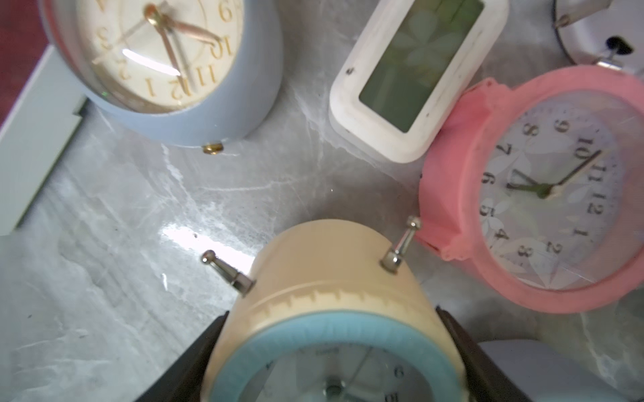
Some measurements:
- Distance of the surface at x=61, y=275 from the lens?
Options: 143 mm | 87 mm
- 143 mm
- How far is the surface at x=247, y=352 from where the picture was taken?
Options: 59 mm | 32 mm
- 59 mm
- How do the surface at x=487, y=204 and the surface at x=272, y=199 compare, which is closer to the camera?
Options: the surface at x=487, y=204 | the surface at x=272, y=199
- the surface at x=487, y=204
- Pick the farther one: the surface at x=376, y=15 or the surface at x=452, y=295.
Options: the surface at x=376, y=15 | the surface at x=452, y=295
- the surface at x=452, y=295
- From where this photo was taken, how far away is the surface at x=184, y=330?
Options: 148 mm | 710 mm | 421 mm | 249 mm
- 148 mm
